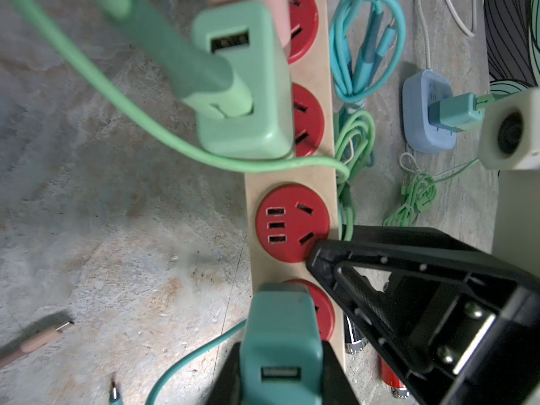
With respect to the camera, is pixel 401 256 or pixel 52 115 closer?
pixel 401 256

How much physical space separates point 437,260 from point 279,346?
0.258 ft

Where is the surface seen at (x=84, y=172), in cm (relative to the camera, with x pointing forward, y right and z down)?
(16.3, -11.9, -1.8)

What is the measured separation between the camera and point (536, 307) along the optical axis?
0.287 feet

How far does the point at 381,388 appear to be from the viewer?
28.7cm

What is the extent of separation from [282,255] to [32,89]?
0.573ft

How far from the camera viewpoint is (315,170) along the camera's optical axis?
0.389ft

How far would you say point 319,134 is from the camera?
4.62 inches

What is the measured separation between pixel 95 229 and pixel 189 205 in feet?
0.20

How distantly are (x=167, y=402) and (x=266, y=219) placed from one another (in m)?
0.16

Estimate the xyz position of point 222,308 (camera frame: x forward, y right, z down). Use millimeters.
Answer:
(202, -39, 83)

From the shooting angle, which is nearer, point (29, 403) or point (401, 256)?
point (401, 256)

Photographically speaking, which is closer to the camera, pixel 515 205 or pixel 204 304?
pixel 515 205

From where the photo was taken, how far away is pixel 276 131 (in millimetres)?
81

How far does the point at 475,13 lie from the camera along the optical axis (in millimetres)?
475

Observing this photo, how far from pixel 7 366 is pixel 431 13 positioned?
613 mm

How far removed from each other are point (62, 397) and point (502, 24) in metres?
0.89

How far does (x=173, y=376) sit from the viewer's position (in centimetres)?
18.0

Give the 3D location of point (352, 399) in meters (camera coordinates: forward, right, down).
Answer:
(0.063, 0.022, 0.050)

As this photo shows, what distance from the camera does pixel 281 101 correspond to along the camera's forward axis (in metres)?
0.09

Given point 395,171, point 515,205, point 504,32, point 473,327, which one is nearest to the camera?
point 473,327

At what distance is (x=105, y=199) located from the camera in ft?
0.55

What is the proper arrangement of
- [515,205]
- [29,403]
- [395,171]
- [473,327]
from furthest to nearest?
[395,171]
[29,403]
[515,205]
[473,327]
